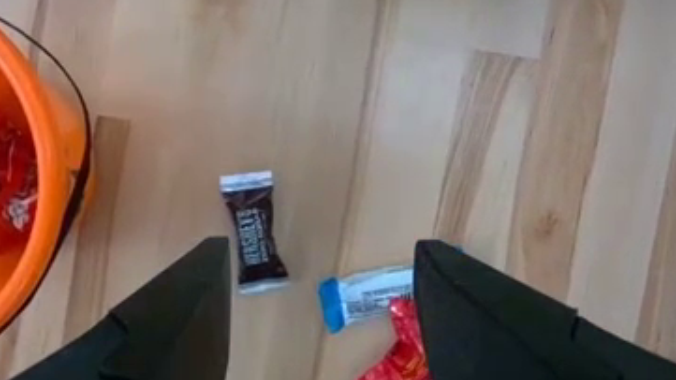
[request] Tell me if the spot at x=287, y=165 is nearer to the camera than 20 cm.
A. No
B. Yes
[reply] A. No
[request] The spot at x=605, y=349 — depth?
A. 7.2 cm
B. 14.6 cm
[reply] A. 7.2 cm
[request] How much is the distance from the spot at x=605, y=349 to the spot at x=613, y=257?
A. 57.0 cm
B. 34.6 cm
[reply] B. 34.6 cm
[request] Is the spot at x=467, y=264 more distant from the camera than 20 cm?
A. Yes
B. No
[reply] B. No
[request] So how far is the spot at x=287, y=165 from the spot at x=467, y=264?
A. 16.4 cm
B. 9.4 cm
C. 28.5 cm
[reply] C. 28.5 cm
